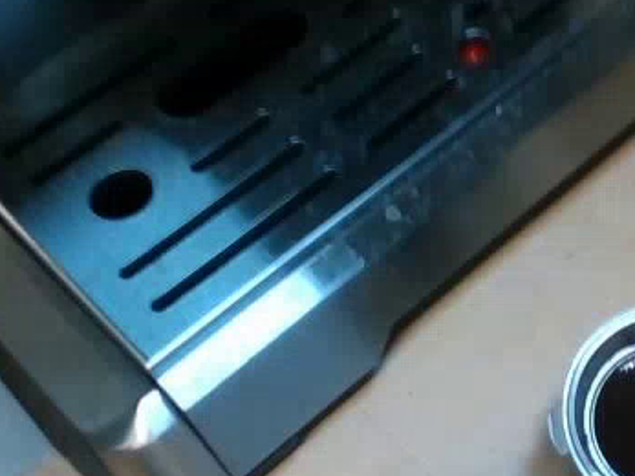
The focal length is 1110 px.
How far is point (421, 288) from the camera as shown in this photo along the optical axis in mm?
331

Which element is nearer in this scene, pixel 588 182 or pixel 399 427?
pixel 399 427

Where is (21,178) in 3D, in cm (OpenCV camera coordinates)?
(-8.7, -1.7, 34.5)

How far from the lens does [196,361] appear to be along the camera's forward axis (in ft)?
0.986

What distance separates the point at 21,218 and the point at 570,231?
173 millimetres

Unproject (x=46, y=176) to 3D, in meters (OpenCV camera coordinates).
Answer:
(-0.080, -0.018, 0.344)

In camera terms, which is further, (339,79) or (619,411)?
(339,79)

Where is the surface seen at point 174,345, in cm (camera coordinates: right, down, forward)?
(-3.8, 2.9, 30.3)

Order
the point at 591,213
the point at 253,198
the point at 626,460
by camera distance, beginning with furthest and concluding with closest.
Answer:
the point at 591,213 → the point at 253,198 → the point at 626,460

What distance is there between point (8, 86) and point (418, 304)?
14.3 centimetres

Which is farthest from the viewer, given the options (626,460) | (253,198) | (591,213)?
(591,213)

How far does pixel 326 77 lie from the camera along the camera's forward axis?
13.74 inches

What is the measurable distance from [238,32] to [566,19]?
0.340 feet

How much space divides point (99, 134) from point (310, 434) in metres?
0.111

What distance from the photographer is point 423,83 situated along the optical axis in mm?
341

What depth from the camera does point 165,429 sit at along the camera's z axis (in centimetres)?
29.6

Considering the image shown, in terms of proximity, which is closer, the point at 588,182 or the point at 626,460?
the point at 626,460

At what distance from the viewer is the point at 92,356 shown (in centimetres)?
30.9

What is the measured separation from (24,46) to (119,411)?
0.126 m

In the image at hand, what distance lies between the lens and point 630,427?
302 millimetres

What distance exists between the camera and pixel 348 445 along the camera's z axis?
338 mm

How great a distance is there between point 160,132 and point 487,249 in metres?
0.112

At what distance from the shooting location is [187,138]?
0.343 metres
